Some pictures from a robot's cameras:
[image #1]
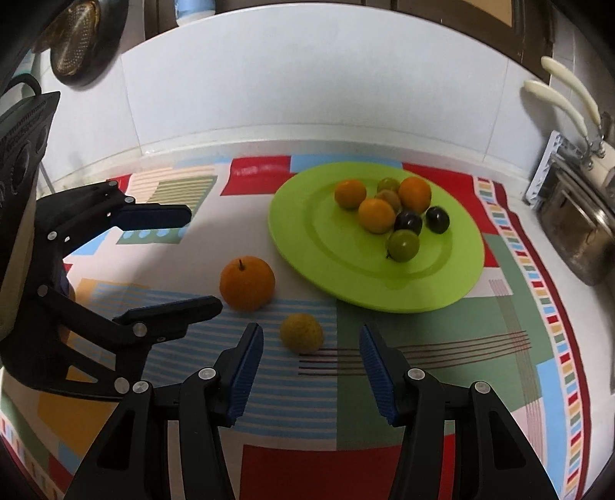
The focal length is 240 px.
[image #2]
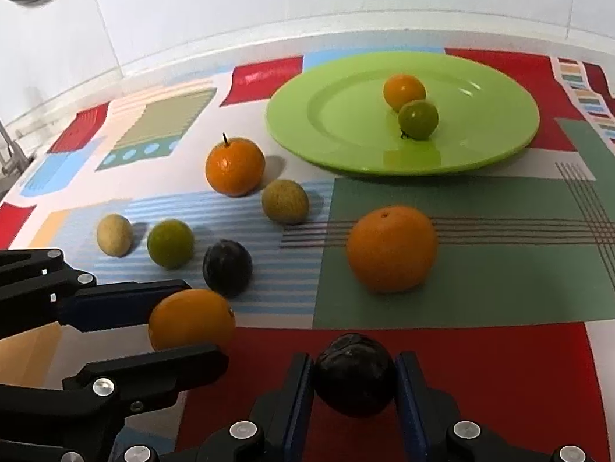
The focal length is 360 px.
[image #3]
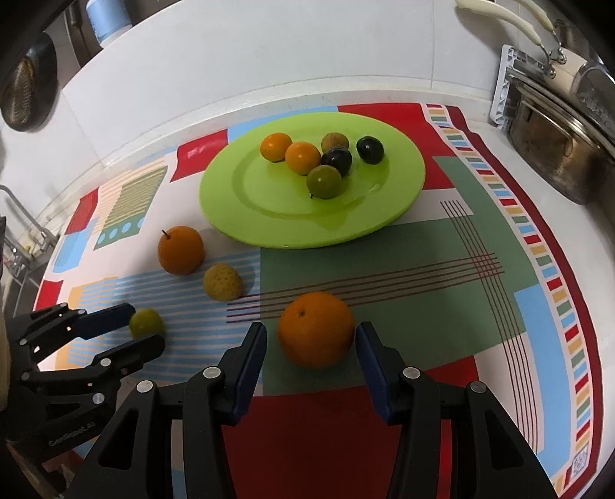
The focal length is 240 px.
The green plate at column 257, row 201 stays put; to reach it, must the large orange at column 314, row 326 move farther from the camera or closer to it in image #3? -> Farther.
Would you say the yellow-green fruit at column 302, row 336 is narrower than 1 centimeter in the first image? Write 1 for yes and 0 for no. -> 0
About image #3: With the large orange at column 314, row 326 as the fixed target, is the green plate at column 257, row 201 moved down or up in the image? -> Down.
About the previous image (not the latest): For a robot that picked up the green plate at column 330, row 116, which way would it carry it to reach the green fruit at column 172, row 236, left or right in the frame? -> Left.
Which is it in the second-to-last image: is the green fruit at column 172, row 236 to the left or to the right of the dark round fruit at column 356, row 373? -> Left.
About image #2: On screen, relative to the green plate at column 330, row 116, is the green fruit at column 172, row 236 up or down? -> Down.
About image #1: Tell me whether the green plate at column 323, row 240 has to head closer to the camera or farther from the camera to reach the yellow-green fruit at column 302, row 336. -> Closer.
